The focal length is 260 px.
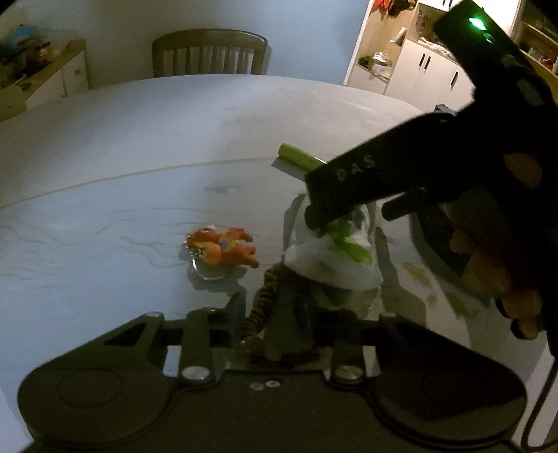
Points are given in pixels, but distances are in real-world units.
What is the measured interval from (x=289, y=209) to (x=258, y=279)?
7.9 cm

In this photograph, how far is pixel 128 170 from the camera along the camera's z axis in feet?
0.76

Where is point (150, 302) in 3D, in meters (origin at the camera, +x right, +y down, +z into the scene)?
(-0.083, 0.044, 0.157)

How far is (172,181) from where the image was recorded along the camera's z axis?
0.761 feet

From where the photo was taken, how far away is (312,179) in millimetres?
141

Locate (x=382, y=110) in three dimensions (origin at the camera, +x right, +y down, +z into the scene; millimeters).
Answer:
(233, -277, 480)

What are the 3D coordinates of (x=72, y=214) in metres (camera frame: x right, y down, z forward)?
(-0.186, -0.022, 0.186)

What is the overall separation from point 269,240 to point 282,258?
0.062 ft

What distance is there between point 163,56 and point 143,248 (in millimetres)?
943

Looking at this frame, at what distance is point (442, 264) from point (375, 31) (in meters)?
3.22

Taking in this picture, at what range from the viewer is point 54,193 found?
195mm

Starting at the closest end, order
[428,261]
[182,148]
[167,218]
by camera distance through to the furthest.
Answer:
[167,218] < [428,261] < [182,148]

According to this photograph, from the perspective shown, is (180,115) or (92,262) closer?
(92,262)

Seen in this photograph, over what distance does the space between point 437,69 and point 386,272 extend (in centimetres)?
244.8

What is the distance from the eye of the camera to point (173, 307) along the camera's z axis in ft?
0.52

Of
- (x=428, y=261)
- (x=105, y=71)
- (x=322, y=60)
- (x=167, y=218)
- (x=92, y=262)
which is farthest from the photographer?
(x=322, y=60)

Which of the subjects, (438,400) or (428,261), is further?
(428,261)

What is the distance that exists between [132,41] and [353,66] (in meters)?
2.67

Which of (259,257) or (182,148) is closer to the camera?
(259,257)

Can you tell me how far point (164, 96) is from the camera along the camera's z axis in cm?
34.6

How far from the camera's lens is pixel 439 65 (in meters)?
1.55

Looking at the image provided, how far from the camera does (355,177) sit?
0.402ft

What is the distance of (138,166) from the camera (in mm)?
237
